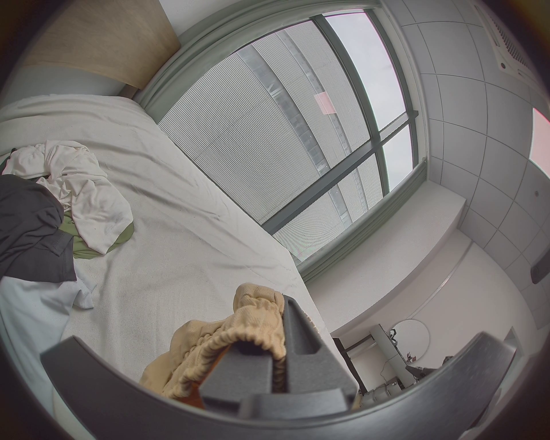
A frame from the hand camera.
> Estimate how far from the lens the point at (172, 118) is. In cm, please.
81cm.
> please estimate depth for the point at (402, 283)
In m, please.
1.42m.
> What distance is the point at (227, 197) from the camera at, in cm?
111cm.
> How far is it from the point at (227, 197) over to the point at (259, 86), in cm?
90cm.
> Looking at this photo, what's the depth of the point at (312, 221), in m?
1.61m.
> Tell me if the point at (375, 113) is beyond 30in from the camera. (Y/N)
Y.
